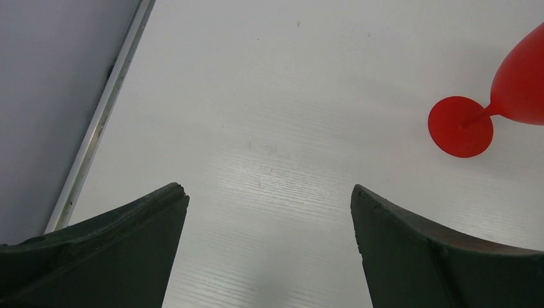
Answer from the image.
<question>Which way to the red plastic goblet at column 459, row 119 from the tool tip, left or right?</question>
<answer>right</answer>
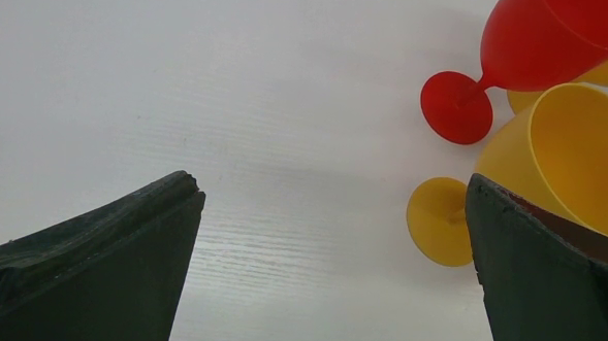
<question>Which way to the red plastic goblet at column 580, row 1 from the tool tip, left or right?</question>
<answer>right</answer>
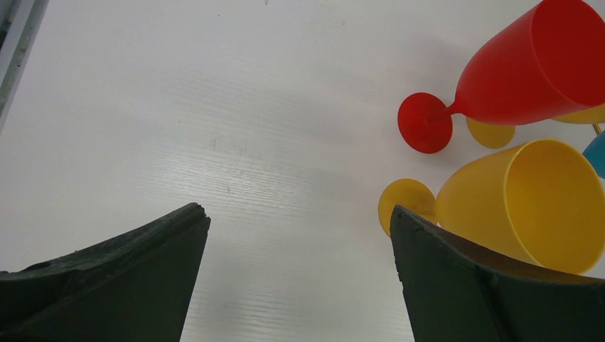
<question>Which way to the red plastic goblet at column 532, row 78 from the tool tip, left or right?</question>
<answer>right</answer>
